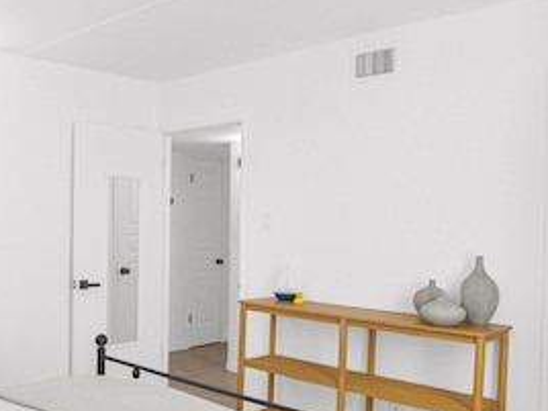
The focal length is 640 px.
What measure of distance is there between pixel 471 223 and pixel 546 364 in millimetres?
751

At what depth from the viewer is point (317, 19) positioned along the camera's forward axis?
3595 mm

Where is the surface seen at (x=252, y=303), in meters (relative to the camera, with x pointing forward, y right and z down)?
(3.94, -0.15, 0.61)

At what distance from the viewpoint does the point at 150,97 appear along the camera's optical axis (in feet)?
16.2

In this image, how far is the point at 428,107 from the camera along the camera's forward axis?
3.70 m

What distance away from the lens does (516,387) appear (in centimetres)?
339

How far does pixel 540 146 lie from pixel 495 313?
84cm

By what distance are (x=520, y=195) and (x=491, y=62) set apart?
26.8 inches

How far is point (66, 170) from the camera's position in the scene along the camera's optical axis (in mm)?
4294

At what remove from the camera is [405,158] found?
3763 millimetres

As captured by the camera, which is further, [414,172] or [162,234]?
[162,234]

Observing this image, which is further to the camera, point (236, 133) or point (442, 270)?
point (236, 133)

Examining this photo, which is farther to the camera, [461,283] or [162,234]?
[162,234]

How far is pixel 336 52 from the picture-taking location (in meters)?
4.04

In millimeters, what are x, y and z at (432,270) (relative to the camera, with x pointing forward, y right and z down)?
(3647, 809, 358)

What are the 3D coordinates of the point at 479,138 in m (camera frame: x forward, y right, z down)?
(3.54, 1.00, -0.33)

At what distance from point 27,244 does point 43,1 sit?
169 centimetres

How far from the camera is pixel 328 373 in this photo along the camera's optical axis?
3791 mm

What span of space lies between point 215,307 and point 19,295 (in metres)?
3.33

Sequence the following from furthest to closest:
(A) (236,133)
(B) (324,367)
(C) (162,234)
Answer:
(A) (236,133), (C) (162,234), (B) (324,367)

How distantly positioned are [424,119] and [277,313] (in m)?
1.35

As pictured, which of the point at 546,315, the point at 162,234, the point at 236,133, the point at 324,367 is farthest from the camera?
the point at 236,133

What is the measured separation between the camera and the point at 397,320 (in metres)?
3.50
